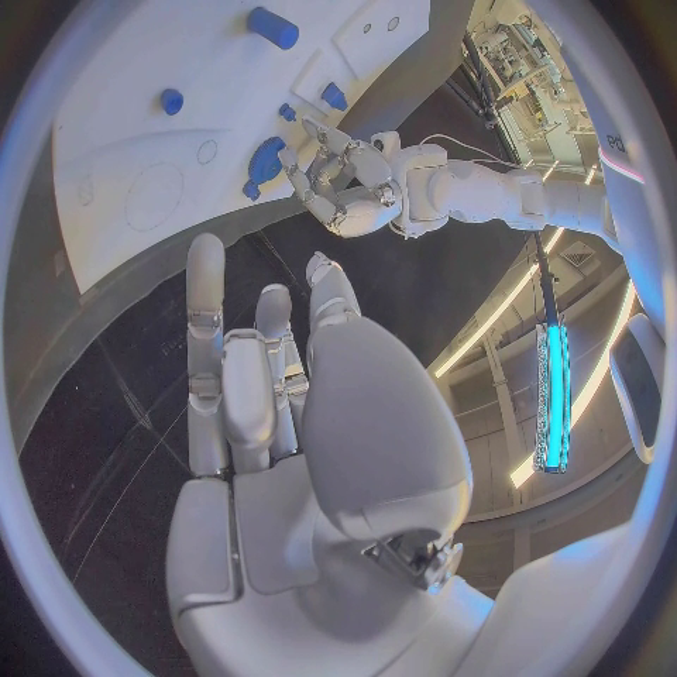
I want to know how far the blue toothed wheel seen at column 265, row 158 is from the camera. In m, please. Estimated at 0.201 m.
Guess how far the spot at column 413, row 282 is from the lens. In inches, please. I'd say 36.7 in.
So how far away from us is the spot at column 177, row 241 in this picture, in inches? 7.5 in or so.
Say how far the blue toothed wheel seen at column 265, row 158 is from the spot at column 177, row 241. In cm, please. Approximately 14.7 cm.
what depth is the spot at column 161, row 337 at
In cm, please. Close to 54.6 cm.
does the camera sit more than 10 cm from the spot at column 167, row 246 Yes.
